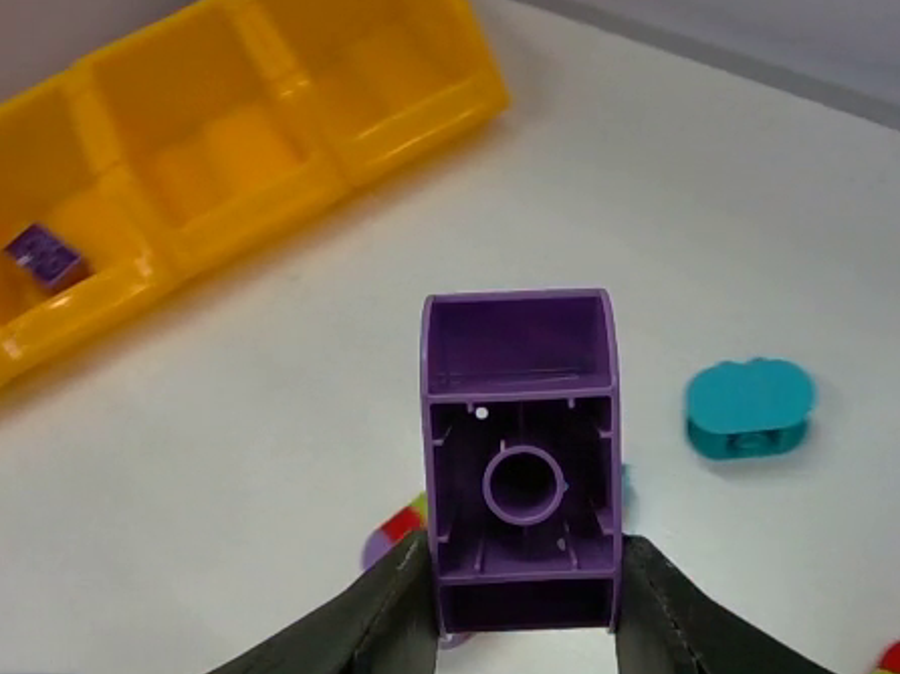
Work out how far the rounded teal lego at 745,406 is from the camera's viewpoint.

That's 384 mm.

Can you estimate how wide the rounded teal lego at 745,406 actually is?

59 mm or so.

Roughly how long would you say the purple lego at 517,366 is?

It comes to about 57 mm.

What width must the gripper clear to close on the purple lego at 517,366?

roughly 30 mm

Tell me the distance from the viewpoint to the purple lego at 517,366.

The depth is 144 mm.

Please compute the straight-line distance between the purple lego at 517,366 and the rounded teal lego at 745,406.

~263 mm

